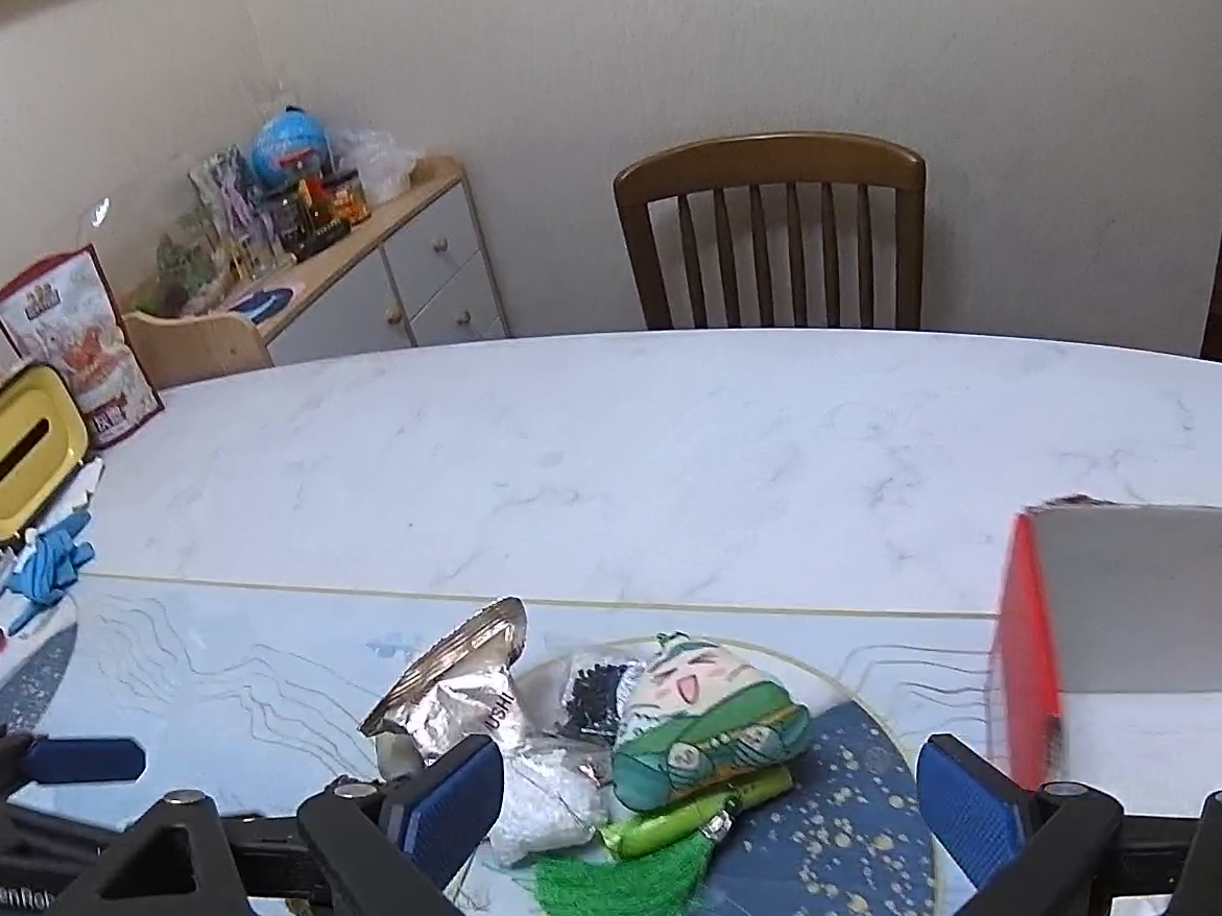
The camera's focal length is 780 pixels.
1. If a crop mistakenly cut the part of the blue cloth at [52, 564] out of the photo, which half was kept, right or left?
right
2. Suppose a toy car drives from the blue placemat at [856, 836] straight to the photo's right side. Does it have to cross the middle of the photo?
no
